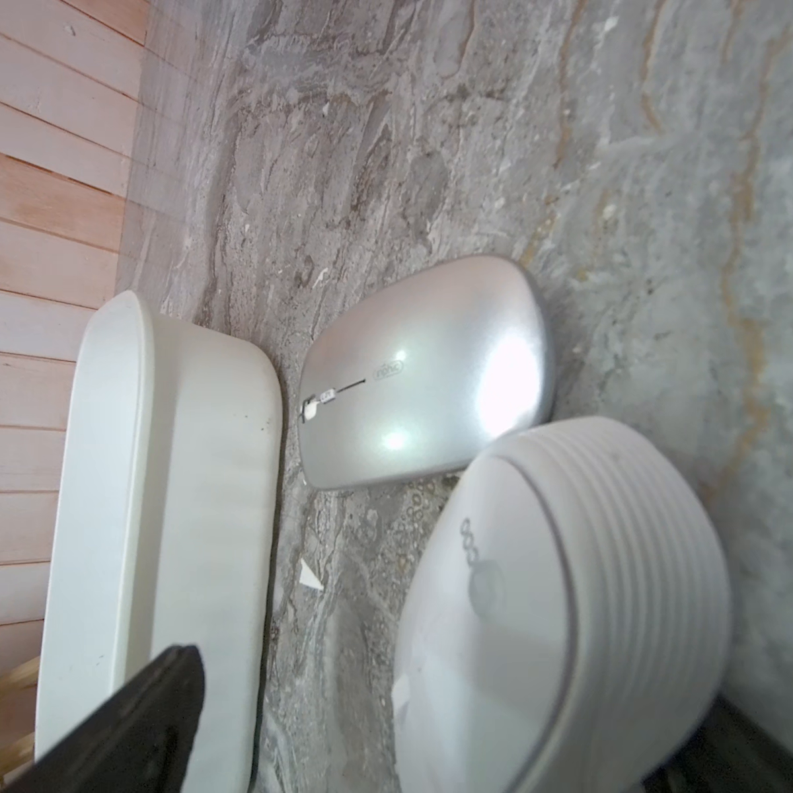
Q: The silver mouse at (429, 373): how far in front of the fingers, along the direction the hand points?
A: about 4.1 centimeters
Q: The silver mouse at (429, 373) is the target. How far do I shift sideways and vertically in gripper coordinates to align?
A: 0.4 centimeters right, 4.4 centimeters up
